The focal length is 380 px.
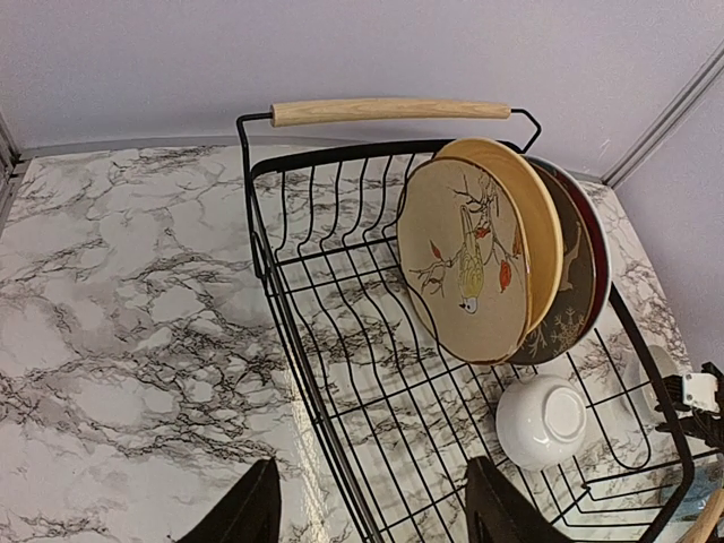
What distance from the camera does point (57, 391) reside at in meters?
0.286

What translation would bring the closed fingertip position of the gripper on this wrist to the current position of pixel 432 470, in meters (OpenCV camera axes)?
(0.064, 0.142, 0.261)

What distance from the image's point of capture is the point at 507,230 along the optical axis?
0.294 m

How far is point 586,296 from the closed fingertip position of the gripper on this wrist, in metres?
0.271

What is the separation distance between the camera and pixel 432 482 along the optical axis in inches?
13.71

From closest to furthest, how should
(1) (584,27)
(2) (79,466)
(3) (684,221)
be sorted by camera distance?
1. (2) (79,466)
2. (1) (584,27)
3. (3) (684,221)

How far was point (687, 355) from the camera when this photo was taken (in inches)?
21.90

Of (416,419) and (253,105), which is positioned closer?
(416,419)

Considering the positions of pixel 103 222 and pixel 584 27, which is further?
pixel 584 27

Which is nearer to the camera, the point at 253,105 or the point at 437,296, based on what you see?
the point at 437,296

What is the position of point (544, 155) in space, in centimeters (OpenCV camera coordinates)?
(34.5, -24.4, 67.2)

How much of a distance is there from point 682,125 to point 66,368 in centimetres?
108.2

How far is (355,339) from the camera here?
40.5cm

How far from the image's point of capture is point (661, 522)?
0.710 ft

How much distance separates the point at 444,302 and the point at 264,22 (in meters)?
0.388

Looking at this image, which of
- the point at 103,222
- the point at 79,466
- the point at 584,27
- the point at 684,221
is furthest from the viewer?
the point at 684,221

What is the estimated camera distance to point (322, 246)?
452 mm

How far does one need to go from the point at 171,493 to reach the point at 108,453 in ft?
0.241

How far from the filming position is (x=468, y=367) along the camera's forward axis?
42.3 cm

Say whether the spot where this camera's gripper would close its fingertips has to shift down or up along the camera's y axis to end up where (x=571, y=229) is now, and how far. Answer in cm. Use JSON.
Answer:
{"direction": "up", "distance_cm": 9.5}

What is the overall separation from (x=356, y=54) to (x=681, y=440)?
586 millimetres

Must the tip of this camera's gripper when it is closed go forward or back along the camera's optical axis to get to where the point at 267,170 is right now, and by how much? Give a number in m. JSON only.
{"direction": "forward", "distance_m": 0.201}

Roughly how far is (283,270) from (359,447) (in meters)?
0.208

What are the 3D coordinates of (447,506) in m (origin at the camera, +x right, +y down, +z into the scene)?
(0.080, 0.232, 0.339)

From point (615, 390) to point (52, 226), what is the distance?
79.9cm

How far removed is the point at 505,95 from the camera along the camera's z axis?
53.2cm

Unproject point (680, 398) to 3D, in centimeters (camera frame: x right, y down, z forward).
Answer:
(34.3, 13.2, 31.1)
